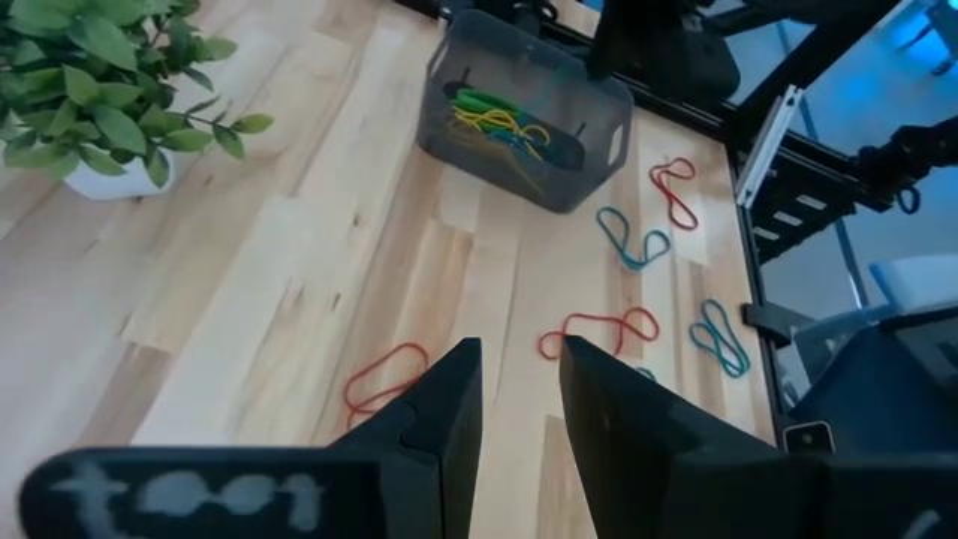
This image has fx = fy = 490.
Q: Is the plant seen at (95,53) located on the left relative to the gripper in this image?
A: Yes.
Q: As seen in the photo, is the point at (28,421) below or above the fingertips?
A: Below.
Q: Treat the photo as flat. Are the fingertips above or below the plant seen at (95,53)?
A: Below.
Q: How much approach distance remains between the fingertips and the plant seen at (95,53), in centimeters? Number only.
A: 16.7
